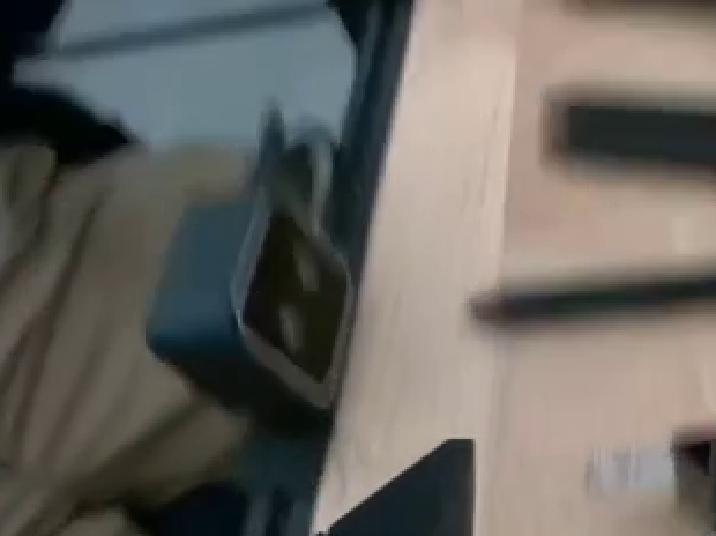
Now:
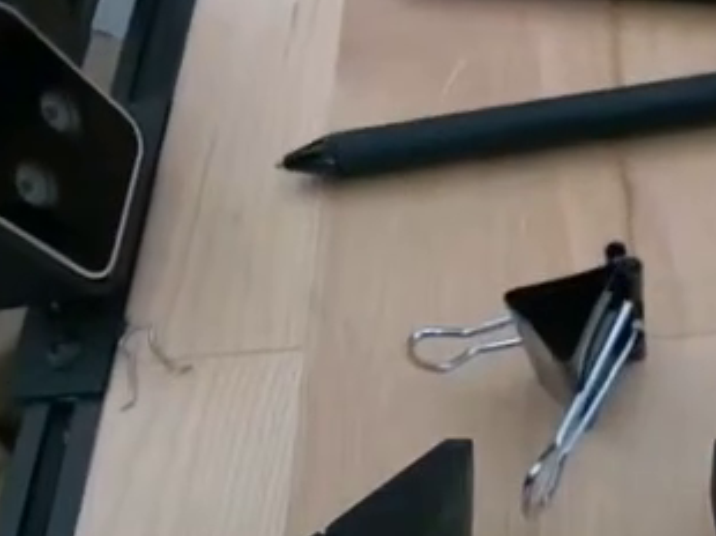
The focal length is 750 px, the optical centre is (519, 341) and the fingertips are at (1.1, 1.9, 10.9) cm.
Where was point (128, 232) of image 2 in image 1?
[340, 360]
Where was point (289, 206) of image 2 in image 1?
[468, 343]
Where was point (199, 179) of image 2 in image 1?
[391, 313]
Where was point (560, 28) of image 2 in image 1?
[690, 201]
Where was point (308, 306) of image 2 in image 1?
[487, 428]
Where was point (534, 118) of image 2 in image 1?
[675, 280]
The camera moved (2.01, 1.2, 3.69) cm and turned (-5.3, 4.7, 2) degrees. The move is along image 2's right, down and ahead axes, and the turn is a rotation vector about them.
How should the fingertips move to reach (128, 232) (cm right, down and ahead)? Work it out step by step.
In image 1: (340, 360)
Lens distortion: small
Without the rotation = (340, 360) rotated by (5.3, -4.7, -2) degrees = (273, 298)
Disparity in x = 273 - 128 = 145 px
Pixels from centre = 273 - 519 = -246 px
Depth = (focal length · move right - pixels from centre · move ahead) / disparity = (750 · 2.01 - (-246) · 3.69) / 145 = (1507.5 - (-907.74)) / 145 = 2415.24 / 145 = 16.7 cm
Right of the camera = (x - centre x) · depth / focal length = (128 - 519) · 16.7 / 750 = -8.7 cm
Down from the camera = (y - centre y) · depth / focal length = (232 - 341) · 16.7 / 750 = -2.4 cm
Offset = (right, down, depth) - fingertips = (-8.7, -2.4, 16.7) - (1.1, 1.9, 10.9) = (-9.8, -4.3, 5.8) cm
Is that point where the fingertips would close? no
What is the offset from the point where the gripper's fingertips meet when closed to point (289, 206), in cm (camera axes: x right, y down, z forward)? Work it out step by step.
In image 1: (468, 343)
Lens distortion: small
Without the rotation = (468, 343) rotated by (5.3, -4.7, -2) degrees = (404, 276)
Disparity in x = 404 - 289 = 115 px
Pixels from centre = 404 - 519 = -115 px
Depth = (focal length · move right - pixels from centre · move ahead) / disparity = (750 · 2.01 - (-115) · 3.69) / 115 = (1507.5 - (-424.35)) / 115 = 1931.85 / 115 = 16.8 cm
Right of the camera = (x - centre x) · depth / focal length = (289 - 519) · 16.8 / 750 = -5.2 cm
Down from the camera = (y - centre y) · depth / focal length = (206 - 341) · 16.8 / 750 = -3.0 cm
Offset = (right, down, depth) - fingertips = (-5.2, -3.0, 16.8) - (1.1, 1.9, 10.9) = (-6.3, -4.9, 5.9) cm
Is that point where the fingertips would close? no
